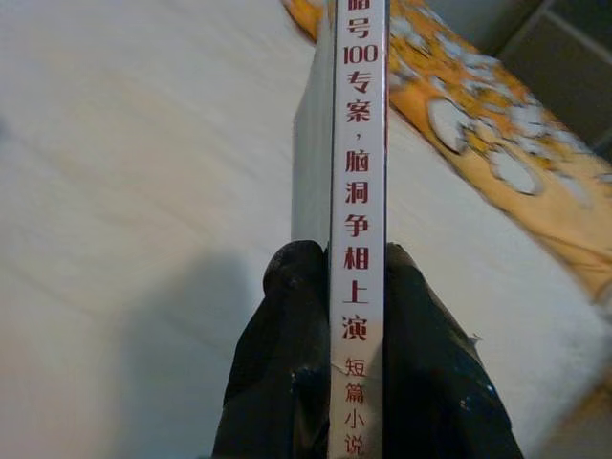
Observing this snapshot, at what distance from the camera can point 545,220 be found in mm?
637

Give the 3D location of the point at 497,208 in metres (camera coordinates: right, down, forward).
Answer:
(0.310, -0.041, 0.642)

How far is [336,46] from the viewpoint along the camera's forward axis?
7.7cm

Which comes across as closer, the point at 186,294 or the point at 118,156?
the point at 186,294

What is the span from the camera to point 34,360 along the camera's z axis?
0.21m

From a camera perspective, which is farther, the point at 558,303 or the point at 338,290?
the point at 558,303

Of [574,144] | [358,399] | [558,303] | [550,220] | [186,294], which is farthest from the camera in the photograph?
[574,144]

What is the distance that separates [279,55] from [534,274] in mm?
508

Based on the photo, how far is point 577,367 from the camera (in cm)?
48.9

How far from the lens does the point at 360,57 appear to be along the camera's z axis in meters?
0.07

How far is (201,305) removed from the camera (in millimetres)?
279

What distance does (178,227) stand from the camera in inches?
12.32

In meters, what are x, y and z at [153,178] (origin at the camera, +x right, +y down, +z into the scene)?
(-0.134, -0.047, 0.331)

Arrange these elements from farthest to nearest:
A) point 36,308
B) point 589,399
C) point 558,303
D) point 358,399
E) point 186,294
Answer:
point 558,303
point 589,399
point 186,294
point 36,308
point 358,399

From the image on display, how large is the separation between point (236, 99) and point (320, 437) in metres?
0.46

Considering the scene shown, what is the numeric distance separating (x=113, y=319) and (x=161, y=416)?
2.63 inches

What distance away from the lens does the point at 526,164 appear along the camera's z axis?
2.470 feet

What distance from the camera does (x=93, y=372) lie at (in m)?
0.22

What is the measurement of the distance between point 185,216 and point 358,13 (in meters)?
0.27

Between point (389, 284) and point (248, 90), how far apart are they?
47.8 centimetres

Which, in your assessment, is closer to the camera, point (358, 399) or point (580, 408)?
point (358, 399)

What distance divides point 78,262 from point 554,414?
19.05 inches

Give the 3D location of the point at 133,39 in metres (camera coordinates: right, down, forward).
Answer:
(-0.205, -0.225, 0.444)
